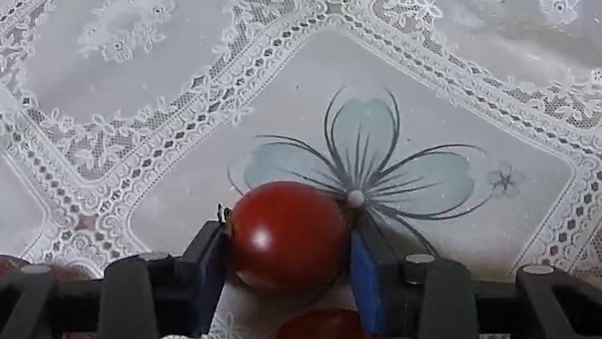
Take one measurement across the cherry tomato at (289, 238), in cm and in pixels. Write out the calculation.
Actual size ≈ 2.9 cm
Endpoints: (287, 181), (291, 296)
Apparent size = √((291 − 287)² + (296 − 181)²) = 115 px
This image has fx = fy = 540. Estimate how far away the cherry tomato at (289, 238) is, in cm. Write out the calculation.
Distance = focal length × actual size ÷ apparent size = 540 × 2.9 ÷ 115 = 13.6 cm
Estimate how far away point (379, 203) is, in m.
0.171
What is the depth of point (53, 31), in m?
0.229
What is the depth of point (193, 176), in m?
0.183
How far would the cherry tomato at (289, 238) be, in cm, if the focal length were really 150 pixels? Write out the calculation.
Distance = focal length × actual size ÷ apparent size = 150 × 2.9 ÷ 115 = 3.8 cm
